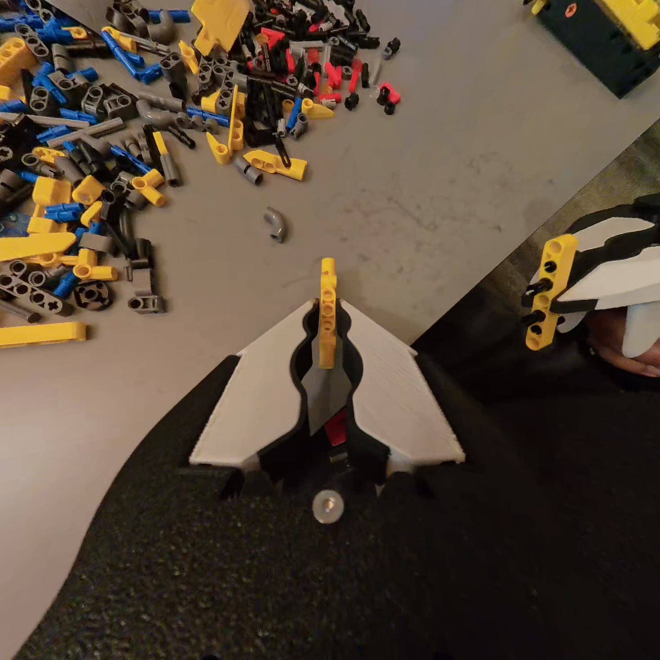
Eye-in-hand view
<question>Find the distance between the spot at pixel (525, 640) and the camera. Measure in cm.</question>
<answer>3.8 cm</answer>
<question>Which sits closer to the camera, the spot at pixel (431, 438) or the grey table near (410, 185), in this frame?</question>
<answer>the spot at pixel (431, 438)</answer>
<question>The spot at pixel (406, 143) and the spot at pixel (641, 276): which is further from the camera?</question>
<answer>the spot at pixel (406, 143)</answer>
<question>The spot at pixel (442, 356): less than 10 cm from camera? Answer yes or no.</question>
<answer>no</answer>
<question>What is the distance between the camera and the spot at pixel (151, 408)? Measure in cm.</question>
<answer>13.9 cm</answer>
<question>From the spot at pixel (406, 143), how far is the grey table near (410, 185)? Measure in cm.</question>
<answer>3.4 cm</answer>
